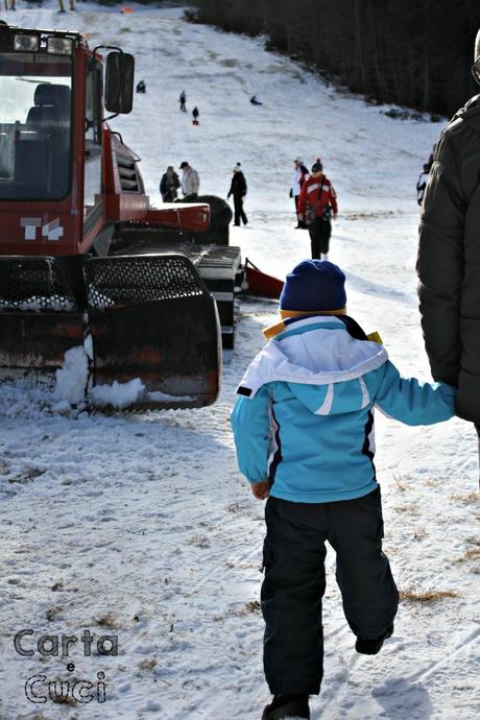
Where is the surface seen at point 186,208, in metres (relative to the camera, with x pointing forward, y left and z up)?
(9.97, 0.55, 1.55)

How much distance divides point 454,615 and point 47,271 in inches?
140

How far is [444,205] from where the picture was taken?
2752 mm

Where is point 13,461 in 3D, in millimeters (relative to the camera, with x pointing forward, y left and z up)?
(5418, 1260, -565)

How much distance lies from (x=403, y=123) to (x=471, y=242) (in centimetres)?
5313

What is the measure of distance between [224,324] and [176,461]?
2.69 m

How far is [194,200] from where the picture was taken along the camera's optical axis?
37.7ft

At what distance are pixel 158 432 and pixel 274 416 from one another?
3.19 meters

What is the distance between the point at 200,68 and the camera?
58.7 meters

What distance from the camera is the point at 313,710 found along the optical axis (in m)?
3.07

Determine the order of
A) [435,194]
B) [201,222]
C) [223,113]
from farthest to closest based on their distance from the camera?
[223,113] > [201,222] > [435,194]

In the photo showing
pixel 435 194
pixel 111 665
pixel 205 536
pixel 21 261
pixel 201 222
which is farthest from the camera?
pixel 201 222

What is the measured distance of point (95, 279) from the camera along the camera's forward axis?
20.1 ft

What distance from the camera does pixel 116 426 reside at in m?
6.11

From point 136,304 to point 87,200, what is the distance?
1.42 m

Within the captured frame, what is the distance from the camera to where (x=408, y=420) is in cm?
297

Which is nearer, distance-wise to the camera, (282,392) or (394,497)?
(282,392)

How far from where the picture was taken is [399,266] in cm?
1527

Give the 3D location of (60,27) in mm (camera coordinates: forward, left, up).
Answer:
(65188, 12025, 22204)

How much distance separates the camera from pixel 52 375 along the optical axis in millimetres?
6207

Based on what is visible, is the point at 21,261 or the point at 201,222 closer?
the point at 21,261

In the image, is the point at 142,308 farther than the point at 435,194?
Yes

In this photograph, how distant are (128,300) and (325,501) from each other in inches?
136
